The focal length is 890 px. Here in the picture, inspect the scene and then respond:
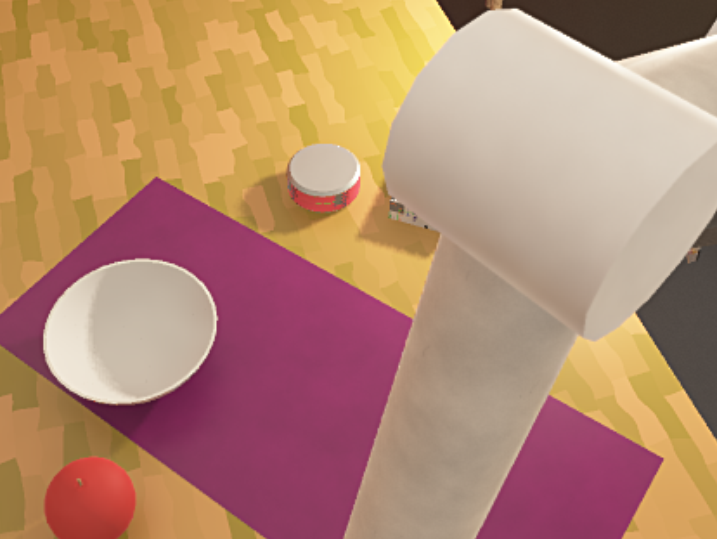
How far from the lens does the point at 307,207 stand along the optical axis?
101.7 centimetres

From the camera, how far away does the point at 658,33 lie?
106.15 inches

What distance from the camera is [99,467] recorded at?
2.467 ft

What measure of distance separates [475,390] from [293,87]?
0.84 metres

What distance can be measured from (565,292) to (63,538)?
0.57m

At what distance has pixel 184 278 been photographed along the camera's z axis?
2.971ft

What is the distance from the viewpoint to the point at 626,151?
0.971 ft

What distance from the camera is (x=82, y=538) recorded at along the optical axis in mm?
732

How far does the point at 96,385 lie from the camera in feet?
2.83

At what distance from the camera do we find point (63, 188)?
3.423 feet

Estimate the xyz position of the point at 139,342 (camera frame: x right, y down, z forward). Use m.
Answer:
(-0.226, 0.075, 0.905)

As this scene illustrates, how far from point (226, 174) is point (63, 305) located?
273 millimetres

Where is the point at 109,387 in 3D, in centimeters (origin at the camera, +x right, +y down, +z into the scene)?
(-24.6, 11.7, 86.9)

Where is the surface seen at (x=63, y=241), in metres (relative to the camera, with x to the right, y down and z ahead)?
(-0.336, -0.031, 0.992)

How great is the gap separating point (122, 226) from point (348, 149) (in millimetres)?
289

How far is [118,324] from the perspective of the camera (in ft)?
3.01
